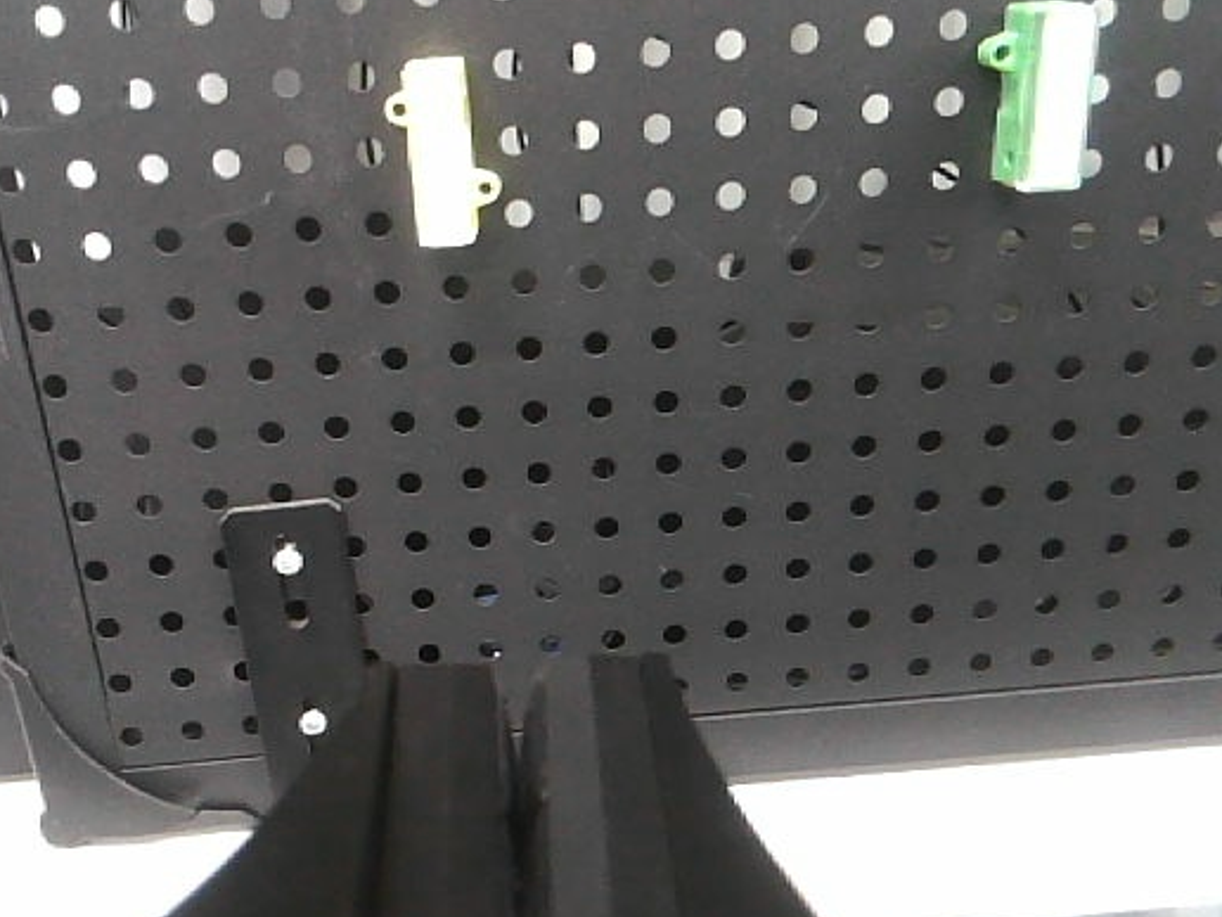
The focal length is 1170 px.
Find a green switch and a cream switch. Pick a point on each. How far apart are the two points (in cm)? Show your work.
Green switch: at (1040, 98), depth ≈ 24.2 cm
Cream switch: at (441, 148), depth ≈ 24.2 cm
Offset in the image plane ≈ 12.3 cm
Depth offset = 24.2 - 24.2 = 0.0 cm
Distance = √(offset in the image plane² + depth offset²) = √(12.3² + 0.0²) = 12.3 cm
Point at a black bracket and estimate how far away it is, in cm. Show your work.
Position in the image: (294, 636)
Edge pixels: (247, 653), (363, 631)
Apparent size = √((363 - 247)² + (653 - 631)²) = 118 px
True size ≈ 3.0 cm
Distance from the camera = focal length × true size / apparent size = 1170 × 3.0 / 118 = 29.7 cm
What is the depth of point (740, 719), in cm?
31.4
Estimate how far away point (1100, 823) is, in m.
0.311
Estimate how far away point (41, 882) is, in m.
0.315
